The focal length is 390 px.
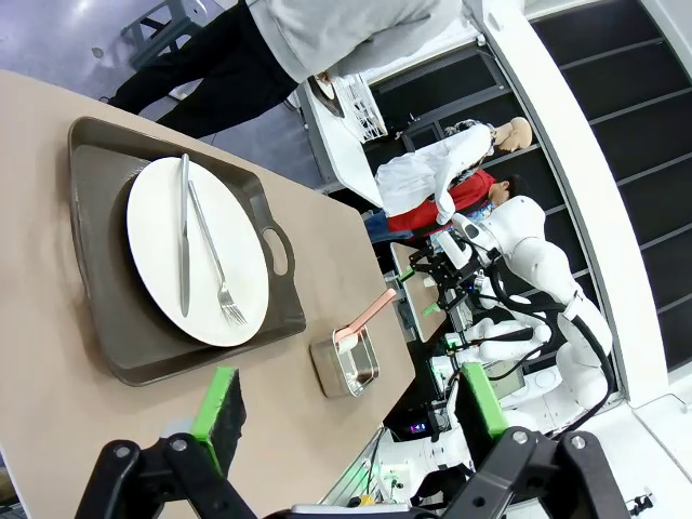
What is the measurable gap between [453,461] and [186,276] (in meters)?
0.931

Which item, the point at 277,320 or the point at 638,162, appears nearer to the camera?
the point at 277,320

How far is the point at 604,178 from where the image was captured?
3.549 metres

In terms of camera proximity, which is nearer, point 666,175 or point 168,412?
point 168,412

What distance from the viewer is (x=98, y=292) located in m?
0.331

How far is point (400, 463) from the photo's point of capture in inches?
40.83

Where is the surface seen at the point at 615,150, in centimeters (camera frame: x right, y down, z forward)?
(299.4, -126.7, 349.0)

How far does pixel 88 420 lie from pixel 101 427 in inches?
0.57

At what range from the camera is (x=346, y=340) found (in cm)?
72.0

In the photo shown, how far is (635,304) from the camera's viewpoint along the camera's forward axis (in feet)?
11.365

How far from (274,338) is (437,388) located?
5.610 feet

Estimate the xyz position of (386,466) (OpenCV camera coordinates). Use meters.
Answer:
(0.122, 0.588, 1.045)

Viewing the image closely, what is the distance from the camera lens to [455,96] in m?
4.344

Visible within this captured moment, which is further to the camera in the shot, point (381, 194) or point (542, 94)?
point (542, 94)

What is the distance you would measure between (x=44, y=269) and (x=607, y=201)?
456.5 centimetres

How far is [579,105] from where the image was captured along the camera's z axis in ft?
11.856

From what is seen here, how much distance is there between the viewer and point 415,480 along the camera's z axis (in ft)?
3.386

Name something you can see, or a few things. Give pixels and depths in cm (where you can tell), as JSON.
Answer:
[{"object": "pan", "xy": [347, 366]}, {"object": "tray", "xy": [96, 269], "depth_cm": 33.6}]
